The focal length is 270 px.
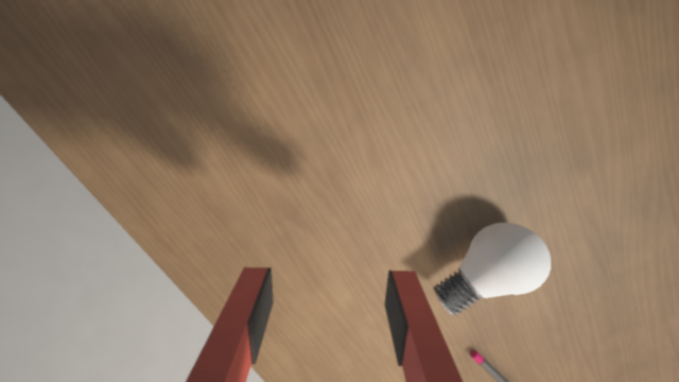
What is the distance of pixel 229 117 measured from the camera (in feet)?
0.606

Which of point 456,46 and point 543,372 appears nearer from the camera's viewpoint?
point 456,46

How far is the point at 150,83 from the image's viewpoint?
6.97 inches

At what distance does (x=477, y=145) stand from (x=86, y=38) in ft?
0.855

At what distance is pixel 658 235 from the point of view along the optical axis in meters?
0.216

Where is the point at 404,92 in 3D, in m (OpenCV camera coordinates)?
(0.043, -0.064, 0.179)

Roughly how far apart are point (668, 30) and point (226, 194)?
0.303 m

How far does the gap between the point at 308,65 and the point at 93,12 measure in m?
0.130

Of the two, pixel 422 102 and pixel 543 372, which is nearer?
pixel 422 102

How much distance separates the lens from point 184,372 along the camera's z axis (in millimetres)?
513

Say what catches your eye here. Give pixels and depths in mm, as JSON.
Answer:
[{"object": "bulb", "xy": [495, 266], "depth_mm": 178}]

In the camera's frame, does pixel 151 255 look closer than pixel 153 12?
No

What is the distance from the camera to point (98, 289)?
44.7cm

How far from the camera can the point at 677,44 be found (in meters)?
0.168

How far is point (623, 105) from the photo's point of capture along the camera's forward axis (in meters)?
0.181

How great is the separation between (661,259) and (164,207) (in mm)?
399

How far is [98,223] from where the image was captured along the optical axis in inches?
19.47

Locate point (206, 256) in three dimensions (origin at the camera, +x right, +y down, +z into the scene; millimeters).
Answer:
(-109, 53, 224)
